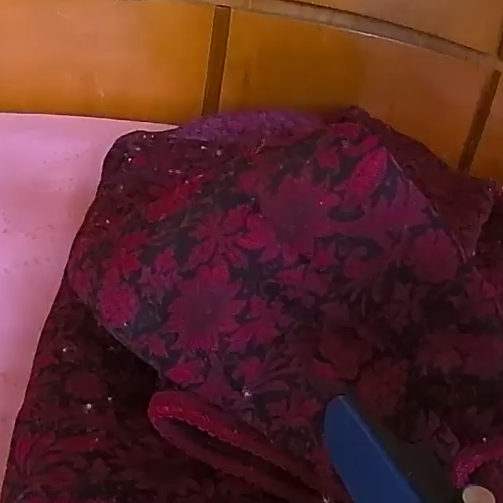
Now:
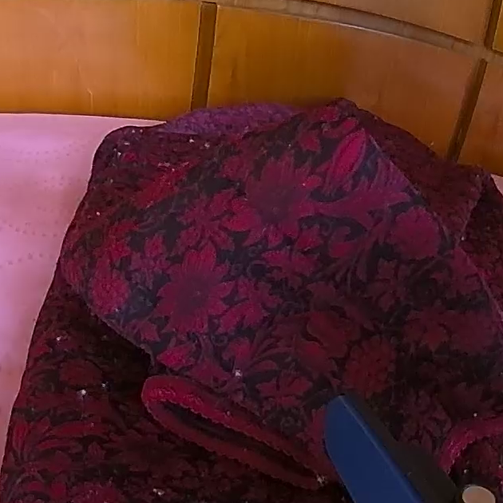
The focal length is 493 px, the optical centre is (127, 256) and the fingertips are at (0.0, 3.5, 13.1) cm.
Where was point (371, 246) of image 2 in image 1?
[387, 268]
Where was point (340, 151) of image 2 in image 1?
[360, 169]
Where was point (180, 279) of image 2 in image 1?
[191, 295]
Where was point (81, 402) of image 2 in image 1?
[86, 416]
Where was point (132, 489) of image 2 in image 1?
out of view
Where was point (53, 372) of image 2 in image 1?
[59, 384]
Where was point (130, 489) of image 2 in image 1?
out of view
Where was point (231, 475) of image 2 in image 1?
[236, 494]
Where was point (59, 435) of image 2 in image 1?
[63, 449]
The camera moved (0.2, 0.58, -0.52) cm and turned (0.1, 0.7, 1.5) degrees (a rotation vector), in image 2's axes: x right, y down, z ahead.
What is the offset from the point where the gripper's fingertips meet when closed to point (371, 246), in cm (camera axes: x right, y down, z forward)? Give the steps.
In image 1: (387, 268)
Lens distortion: too large to triangulate
Depth by eye ≈ 17.7 cm
Right of the camera ≈ 9.6 cm
Down from the camera ≈ -0.4 cm
Offset = (right, down, depth) - fingertips = (9.6, -0.4, 17.7) - (0.0, 3.5, 13.1) = (9.6, -3.9, 4.6) cm
Would the fingertips close on that exact spot? no
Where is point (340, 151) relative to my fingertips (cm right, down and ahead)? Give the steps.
In image 1: (360, 169)
Lens distortion: too large to triangulate
Depth by eye ≈ 17.7 cm
Right of the camera ≈ 8.3 cm
Down from the camera ≈ -4.1 cm
Offset = (right, down, depth) - fingertips = (8.3, -4.1, 17.7) - (0.0, 3.5, 13.1) = (8.3, -7.6, 4.6) cm
Would the fingertips close on that exact spot? no
